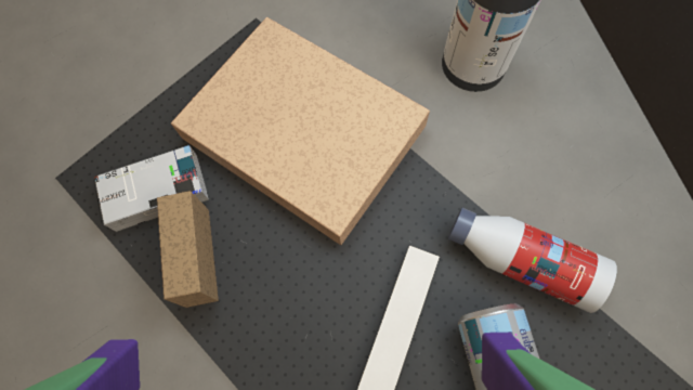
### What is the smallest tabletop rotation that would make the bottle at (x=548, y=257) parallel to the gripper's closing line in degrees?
27

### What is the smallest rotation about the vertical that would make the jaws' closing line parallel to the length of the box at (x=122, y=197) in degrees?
19

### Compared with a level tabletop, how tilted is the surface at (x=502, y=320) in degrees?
3

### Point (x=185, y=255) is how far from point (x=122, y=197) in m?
0.10

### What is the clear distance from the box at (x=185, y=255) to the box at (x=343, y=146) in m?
0.04

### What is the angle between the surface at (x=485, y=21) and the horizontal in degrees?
90

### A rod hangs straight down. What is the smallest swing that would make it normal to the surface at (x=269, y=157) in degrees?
0

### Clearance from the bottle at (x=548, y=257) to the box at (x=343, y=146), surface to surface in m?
0.07

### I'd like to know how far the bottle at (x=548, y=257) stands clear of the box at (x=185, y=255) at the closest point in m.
0.21

